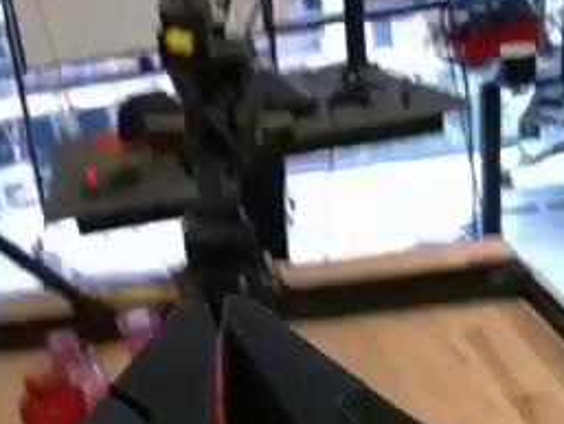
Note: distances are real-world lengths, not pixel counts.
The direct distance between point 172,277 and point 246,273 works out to seventeen centimetres.
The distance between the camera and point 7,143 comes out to three hundred sixty centimetres.
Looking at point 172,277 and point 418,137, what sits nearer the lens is point 172,277.
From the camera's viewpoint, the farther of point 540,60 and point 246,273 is point 540,60.
